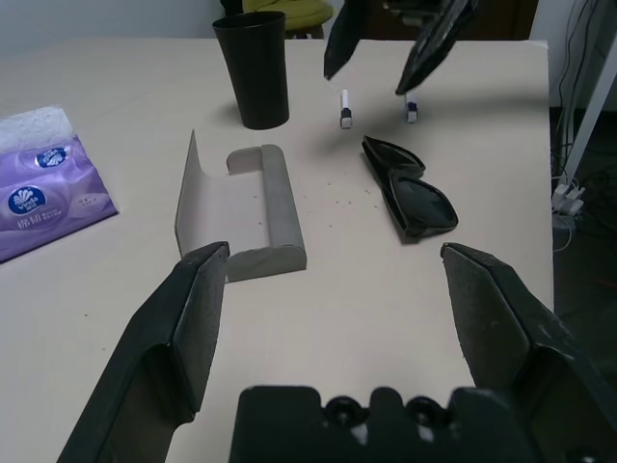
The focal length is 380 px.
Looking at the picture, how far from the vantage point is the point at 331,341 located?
0.22 metres

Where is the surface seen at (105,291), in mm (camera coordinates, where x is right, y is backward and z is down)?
(-148, -275, 43)

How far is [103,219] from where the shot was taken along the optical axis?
1.137 ft

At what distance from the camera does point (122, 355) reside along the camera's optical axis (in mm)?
75

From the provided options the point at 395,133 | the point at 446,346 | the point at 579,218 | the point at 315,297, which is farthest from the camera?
the point at 579,218

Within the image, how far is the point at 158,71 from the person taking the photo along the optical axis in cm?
71.3

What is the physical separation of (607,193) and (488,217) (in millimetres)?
1649

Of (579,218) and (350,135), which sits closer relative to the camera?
(350,135)

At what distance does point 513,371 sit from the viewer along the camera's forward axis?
0.08 meters

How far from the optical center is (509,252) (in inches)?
10.31

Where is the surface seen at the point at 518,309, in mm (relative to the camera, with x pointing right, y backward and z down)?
(47, -84, 17)

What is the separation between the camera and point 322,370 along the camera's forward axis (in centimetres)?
20.9

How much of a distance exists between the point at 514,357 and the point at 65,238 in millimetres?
361

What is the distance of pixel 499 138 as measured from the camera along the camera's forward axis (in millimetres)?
386

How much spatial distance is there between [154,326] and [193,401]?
0.02m

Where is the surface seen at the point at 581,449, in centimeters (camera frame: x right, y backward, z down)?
(4.8, -6.5, 3.8)

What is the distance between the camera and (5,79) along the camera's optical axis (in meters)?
0.79

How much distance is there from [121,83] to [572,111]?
6.218 feet

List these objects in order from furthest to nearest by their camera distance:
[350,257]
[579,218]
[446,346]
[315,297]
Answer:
[579,218], [350,257], [315,297], [446,346]

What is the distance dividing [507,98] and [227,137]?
348 millimetres

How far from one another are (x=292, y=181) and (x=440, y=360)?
0.22m

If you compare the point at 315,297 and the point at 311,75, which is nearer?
the point at 315,297

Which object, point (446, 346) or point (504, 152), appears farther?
point (504, 152)
